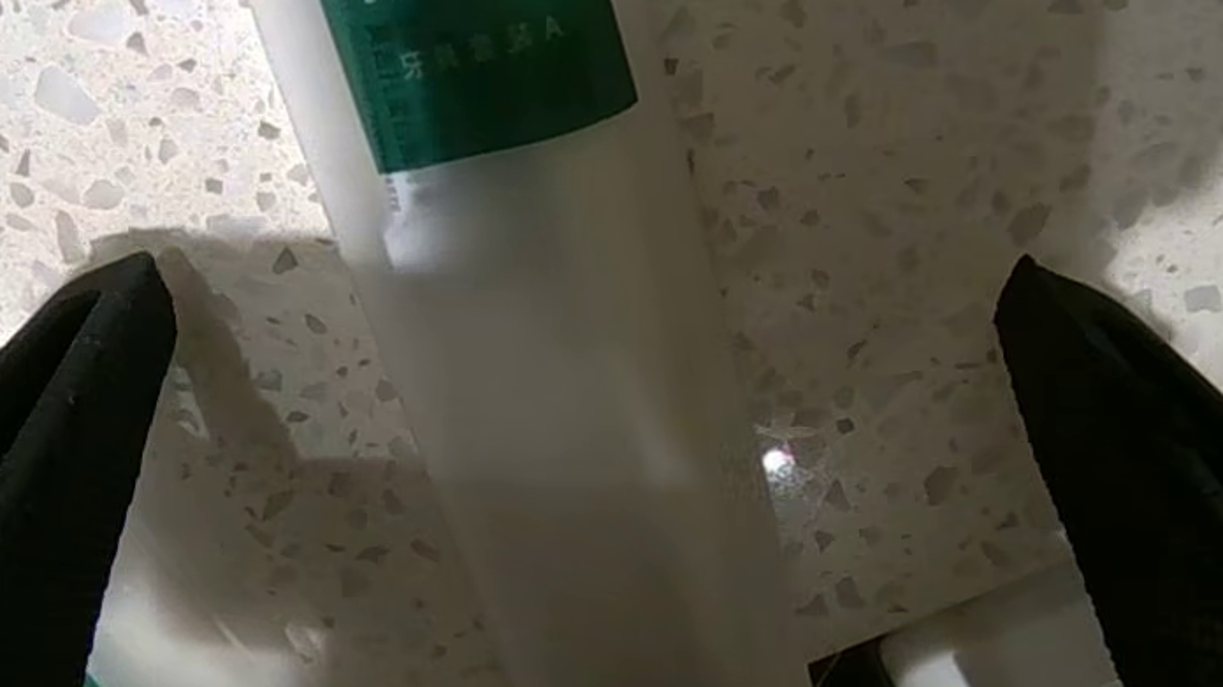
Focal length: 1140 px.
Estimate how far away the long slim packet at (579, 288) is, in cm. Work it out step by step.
Actual size ≈ 3.8 cm
Endpoints: (385, 365), (704, 239)
Size in pixels = √((704 - 385)² + (365 - 239)²) = 343 px
Depth = focal length · actual size / size in pixels = 1140 · 3.8 / 343 = 12.6 cm
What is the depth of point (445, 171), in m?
0.114
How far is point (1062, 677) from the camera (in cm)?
28.7
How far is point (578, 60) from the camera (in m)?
0.106
